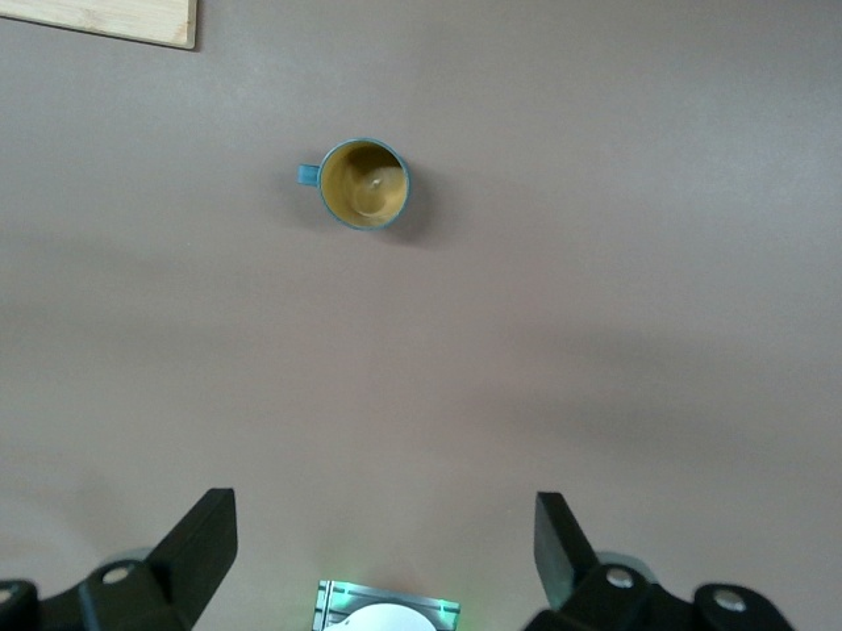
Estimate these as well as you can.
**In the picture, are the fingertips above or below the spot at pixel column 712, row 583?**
Above

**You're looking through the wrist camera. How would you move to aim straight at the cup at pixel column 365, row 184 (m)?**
0.050 metres left / 0.158 metres up

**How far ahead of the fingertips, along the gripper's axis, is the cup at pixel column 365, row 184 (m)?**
About 0.413 metres

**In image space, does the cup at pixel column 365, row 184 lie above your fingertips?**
Yes

